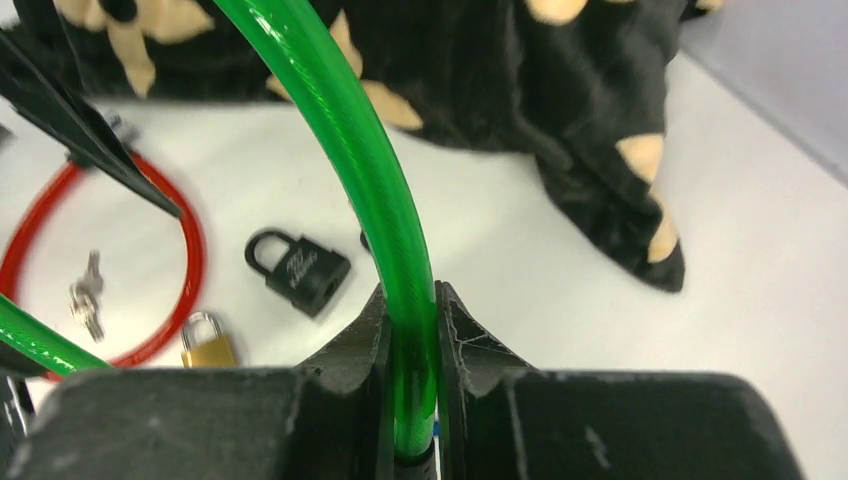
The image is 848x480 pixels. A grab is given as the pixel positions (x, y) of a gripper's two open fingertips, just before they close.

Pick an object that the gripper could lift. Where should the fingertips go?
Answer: [[279, 323], [345, 239]]

